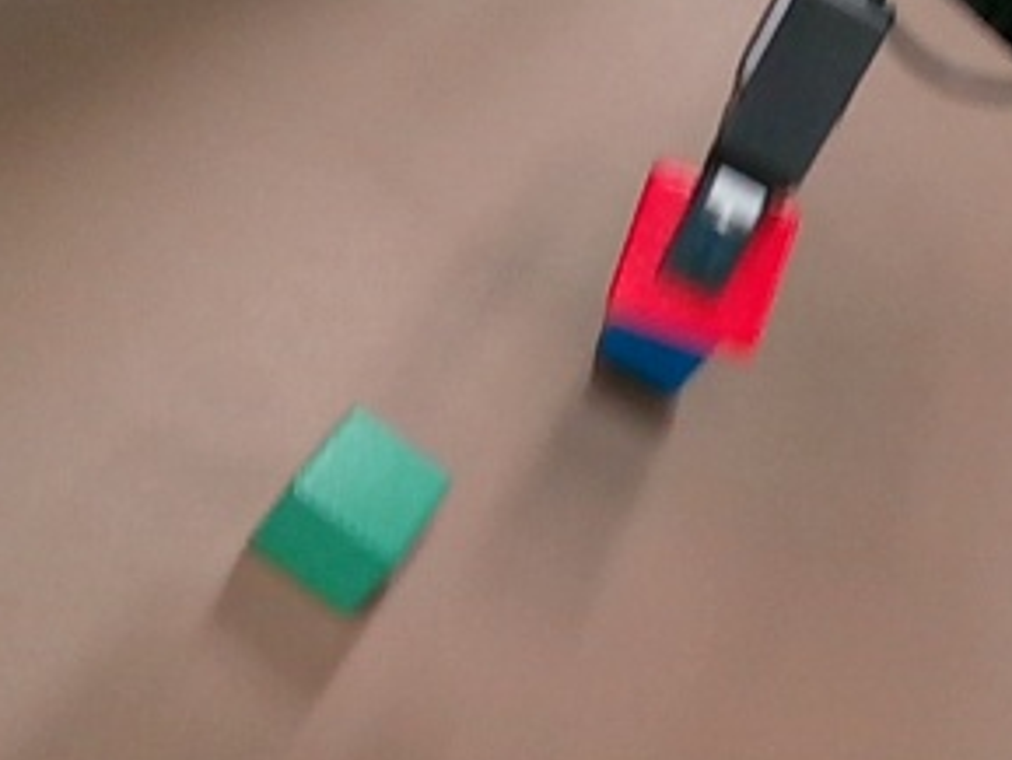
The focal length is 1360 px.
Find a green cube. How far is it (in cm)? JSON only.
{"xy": [362, 499], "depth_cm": 51.6}
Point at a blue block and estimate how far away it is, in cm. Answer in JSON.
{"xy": [642, 358], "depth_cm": 70.1}
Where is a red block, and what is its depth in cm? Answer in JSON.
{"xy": [719, 323], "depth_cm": 53.0}
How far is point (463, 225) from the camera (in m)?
0.714
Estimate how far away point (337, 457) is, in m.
0.519
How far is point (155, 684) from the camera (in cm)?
47.1
